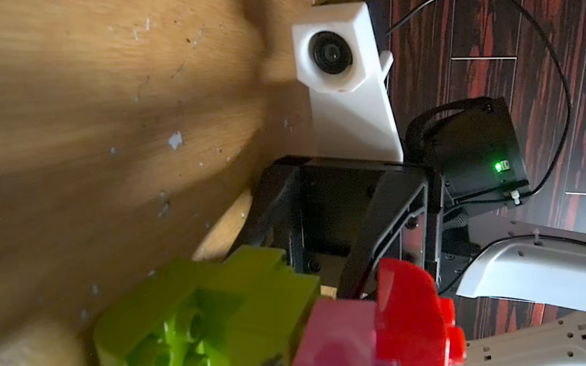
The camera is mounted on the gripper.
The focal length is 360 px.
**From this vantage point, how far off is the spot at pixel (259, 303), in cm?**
11.6 centimetres

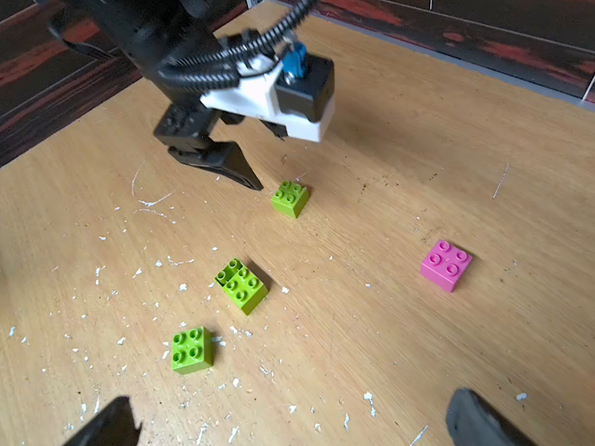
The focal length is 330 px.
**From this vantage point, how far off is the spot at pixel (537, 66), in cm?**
43.7 centimetres

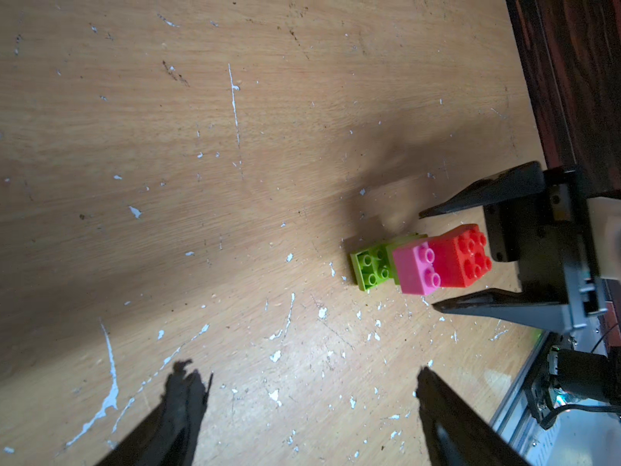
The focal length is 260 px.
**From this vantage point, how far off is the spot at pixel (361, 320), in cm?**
24.2 centimetres

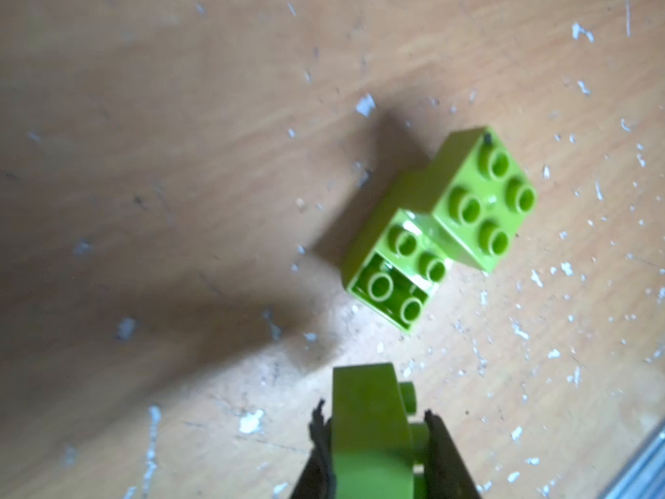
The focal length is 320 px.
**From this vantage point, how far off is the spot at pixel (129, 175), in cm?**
10.2 centimetres

